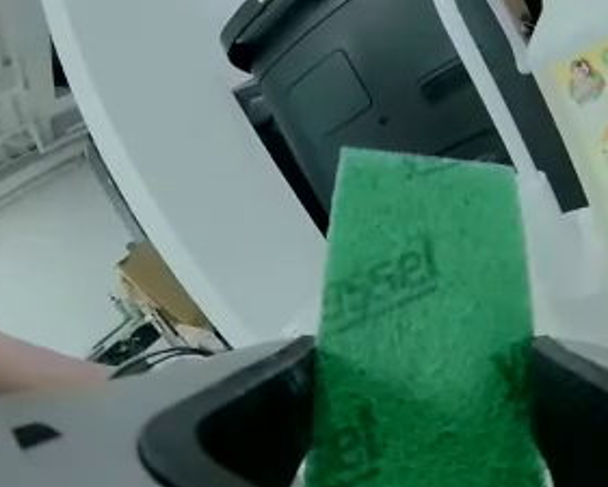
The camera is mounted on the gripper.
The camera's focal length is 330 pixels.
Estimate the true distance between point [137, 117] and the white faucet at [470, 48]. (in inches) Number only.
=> 22.0
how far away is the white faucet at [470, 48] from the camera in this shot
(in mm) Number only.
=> 196
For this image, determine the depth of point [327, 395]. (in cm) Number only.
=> 10.7
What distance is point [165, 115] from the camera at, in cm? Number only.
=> 58.3
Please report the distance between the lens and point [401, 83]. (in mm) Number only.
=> 484
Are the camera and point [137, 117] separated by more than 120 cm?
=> No.
